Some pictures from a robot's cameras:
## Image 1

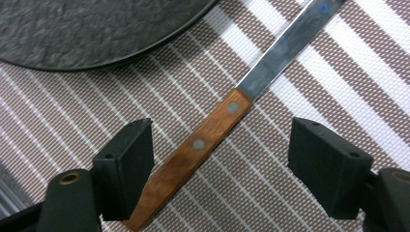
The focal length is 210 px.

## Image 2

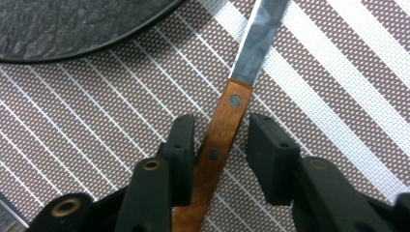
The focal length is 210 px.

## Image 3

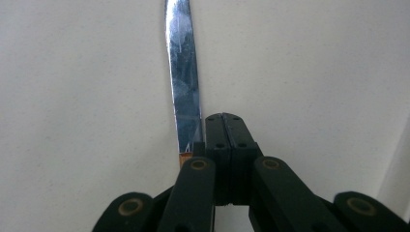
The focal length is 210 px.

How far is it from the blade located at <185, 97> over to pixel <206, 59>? ~2.8 cm
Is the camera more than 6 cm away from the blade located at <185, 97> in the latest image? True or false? true
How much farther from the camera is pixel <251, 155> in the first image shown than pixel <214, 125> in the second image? 3.0 cm
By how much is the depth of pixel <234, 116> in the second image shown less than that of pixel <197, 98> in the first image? 3.4 cm
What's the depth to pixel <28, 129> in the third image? ~12.2 cm
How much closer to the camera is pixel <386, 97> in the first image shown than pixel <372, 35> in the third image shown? 2.4 cm
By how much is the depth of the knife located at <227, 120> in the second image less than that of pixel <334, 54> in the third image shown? 4.4 cm
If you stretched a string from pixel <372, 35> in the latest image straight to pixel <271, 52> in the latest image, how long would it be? ~7.4 cm
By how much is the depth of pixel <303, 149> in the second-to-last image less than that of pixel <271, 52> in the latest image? 2.2 cm
